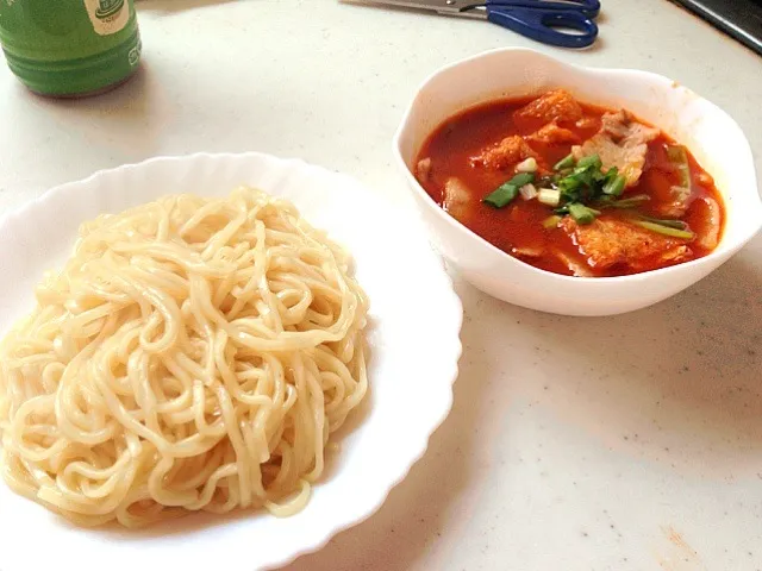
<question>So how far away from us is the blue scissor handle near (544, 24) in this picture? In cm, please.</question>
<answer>67.1 cm.</answer>
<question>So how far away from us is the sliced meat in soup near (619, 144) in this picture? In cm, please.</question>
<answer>51.0 cm.</answer>
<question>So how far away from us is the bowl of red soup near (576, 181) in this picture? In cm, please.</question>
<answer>48.1 cm.</answer>
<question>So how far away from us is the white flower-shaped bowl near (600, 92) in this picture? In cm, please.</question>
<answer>52.6 cm.</answer>
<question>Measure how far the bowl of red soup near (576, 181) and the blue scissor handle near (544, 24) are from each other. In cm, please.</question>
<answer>22.4 cm.</answer>
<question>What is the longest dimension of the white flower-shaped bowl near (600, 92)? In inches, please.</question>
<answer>6.7 in.</answer>
